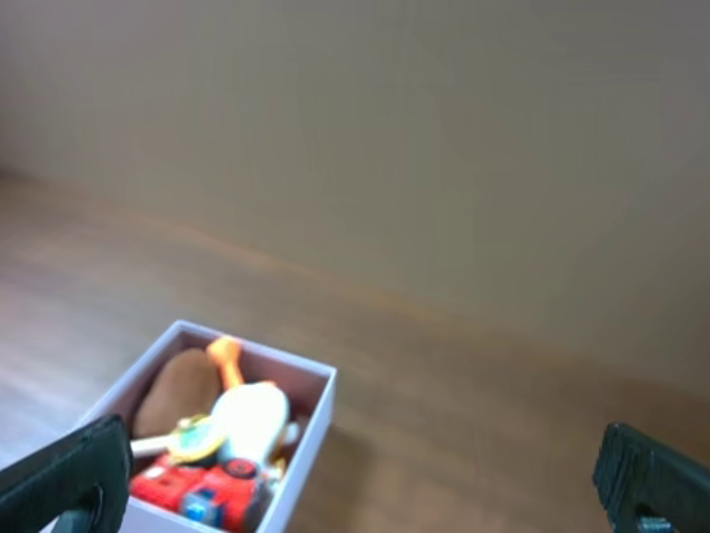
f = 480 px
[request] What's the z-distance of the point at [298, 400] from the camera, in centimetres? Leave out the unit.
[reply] 53.9
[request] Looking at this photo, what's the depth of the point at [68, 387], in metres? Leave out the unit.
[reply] 0.565
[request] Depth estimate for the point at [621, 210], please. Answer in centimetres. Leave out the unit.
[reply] 56.6
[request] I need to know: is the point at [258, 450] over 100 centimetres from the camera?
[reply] no
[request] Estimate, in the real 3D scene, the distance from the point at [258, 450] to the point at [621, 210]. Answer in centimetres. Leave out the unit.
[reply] 49.2
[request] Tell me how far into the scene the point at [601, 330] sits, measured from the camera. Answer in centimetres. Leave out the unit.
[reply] 66.1
